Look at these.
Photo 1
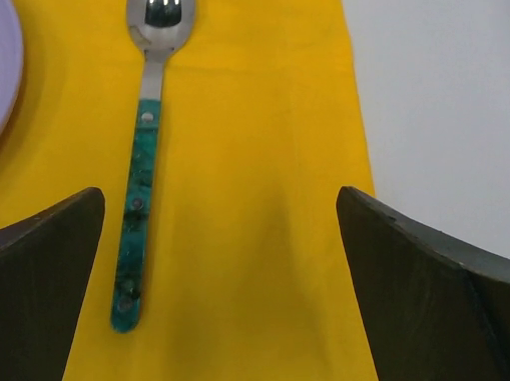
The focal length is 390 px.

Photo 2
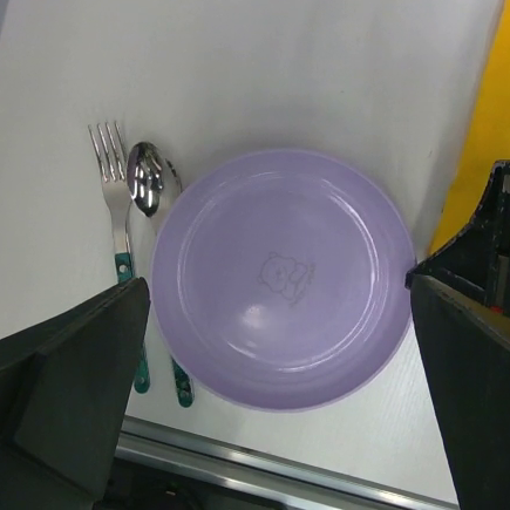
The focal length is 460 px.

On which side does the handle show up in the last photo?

Left.

